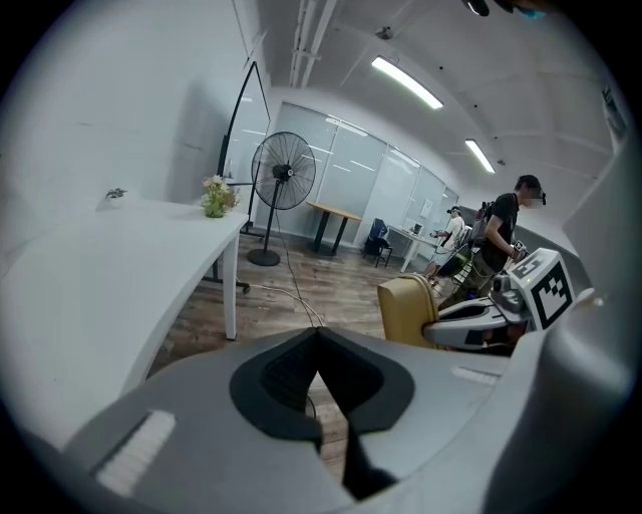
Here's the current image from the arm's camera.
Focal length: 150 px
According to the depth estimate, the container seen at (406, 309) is 0.2 meters from the camera.
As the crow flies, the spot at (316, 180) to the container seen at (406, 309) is 3.0 meters.
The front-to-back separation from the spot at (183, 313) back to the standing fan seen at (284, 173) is 0.6 meters.
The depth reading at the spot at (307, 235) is 3.2 meters.
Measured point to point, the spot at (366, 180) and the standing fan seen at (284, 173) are 2.1 meters apart.
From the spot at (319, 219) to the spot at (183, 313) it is 2.7 meters.
